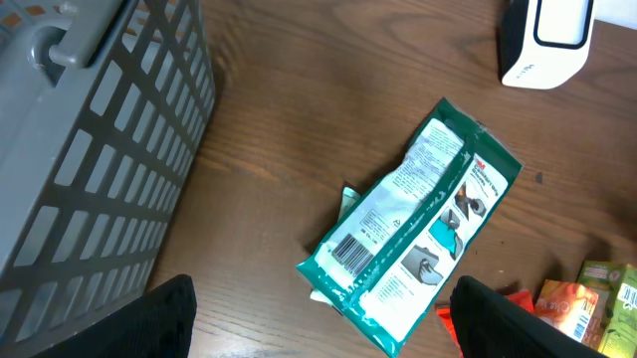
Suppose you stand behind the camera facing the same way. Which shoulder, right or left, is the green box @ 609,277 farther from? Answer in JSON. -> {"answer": "left"}
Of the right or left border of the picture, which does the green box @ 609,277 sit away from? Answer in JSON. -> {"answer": "left"}
